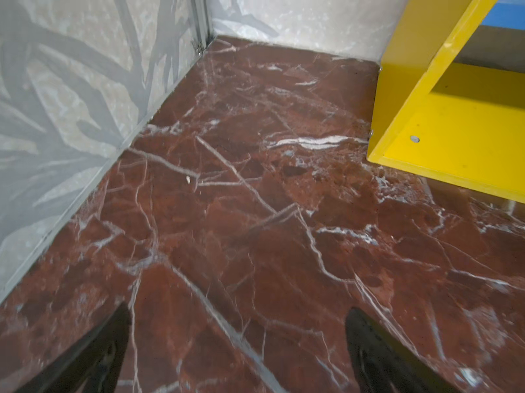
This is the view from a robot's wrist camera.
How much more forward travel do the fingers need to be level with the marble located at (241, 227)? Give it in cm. 12.3 cm.
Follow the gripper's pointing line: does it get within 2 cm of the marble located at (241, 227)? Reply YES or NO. NO.
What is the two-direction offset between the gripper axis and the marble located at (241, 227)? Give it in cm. Right 0.5 cm, then down 3.9 cm.
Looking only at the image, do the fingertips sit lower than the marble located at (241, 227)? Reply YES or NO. YES.
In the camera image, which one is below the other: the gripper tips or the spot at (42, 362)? The spot at (42, 362).
